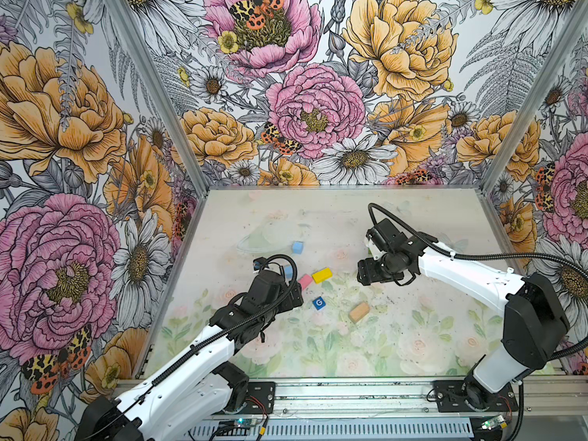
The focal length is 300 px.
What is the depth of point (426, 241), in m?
0.621
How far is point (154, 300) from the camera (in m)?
0.942
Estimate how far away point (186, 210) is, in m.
1.151
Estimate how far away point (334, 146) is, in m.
1.126
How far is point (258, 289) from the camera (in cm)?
62.7
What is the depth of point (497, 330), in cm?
86.8
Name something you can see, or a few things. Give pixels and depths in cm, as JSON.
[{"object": "aluminium front rail", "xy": [396, 401], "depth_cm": 75.8}]
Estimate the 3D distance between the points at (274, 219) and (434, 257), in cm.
70.1
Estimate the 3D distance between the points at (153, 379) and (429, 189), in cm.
112.6
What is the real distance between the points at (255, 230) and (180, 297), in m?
0.326
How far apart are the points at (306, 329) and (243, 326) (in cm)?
33.6
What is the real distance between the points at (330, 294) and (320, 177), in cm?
51.0
